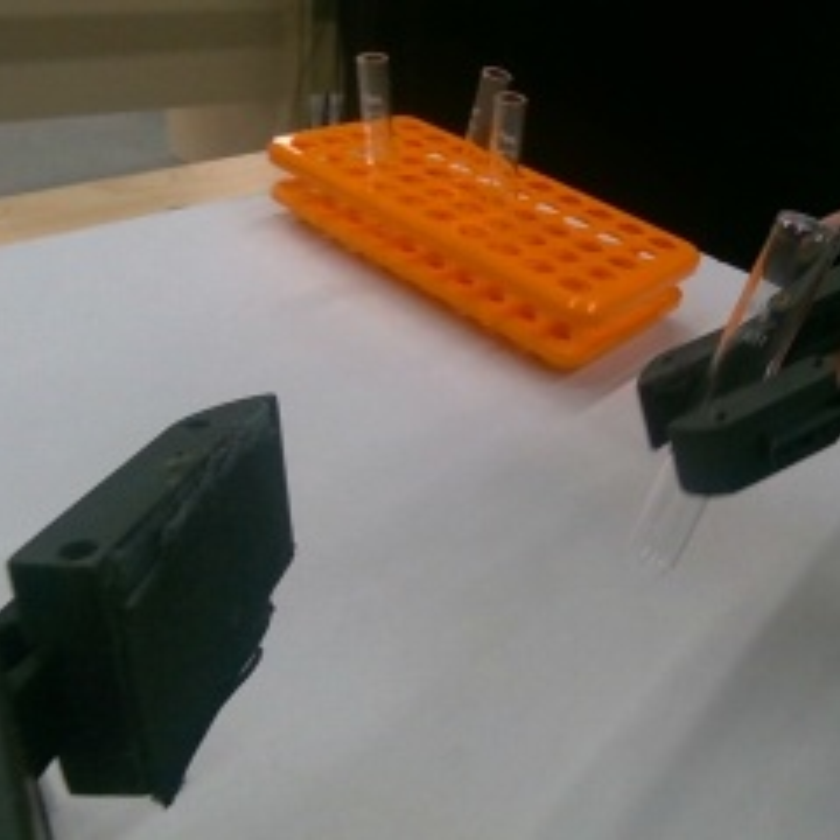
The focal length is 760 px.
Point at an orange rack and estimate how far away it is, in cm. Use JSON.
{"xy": [551, 267], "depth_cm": 38.4}
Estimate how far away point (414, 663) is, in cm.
24.2
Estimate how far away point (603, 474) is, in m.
0.336
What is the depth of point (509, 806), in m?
0.210
